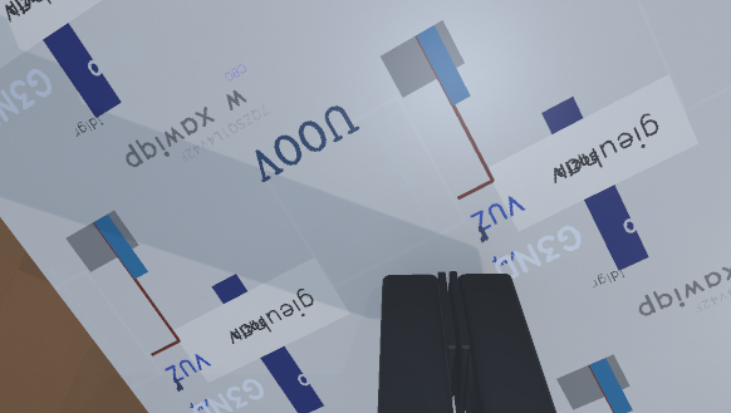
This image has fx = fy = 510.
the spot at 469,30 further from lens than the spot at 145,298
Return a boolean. false
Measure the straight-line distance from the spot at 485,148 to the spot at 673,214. approx. 4.1 cm
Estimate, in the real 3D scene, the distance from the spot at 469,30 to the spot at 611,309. approx. 6.6 cm
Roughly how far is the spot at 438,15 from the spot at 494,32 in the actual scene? approx. 1.1 cm
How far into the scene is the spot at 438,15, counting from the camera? approx. 9.5 cm
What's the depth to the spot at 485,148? approx. 10.1 cm
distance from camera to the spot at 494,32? approx. 9.4 cm
